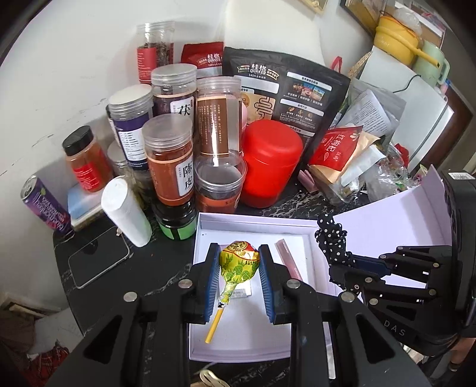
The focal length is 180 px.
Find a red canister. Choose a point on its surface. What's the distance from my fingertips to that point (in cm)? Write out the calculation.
Where the fingertips would meet: pixel (237, 249), depth: about 13.1 cm
Red canister: pixel (269, 164), depth: about 26.5 cm
Ahead = object depth - fingertip depth = 26.5 - 13.1 = 13.4 cm
Right of the fingertips: about 4.8 cm
Down from the fingertips: about -9.0 cm
Straight-line distance = sqrt(ahead^2 + right^2 + down^2) = sqrt(13.4^2 + 4.8^2 + (-9.0)^2) = 16.8 cm
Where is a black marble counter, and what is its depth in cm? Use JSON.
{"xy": [166, 268], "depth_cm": 27.7}
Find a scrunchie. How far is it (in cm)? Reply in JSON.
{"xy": [334, 238], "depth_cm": 15.5}
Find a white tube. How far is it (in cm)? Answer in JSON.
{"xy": [126, 211], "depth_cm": 20.6}
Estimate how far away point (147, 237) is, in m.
0.29
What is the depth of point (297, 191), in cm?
41.2
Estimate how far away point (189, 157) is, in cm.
20.5
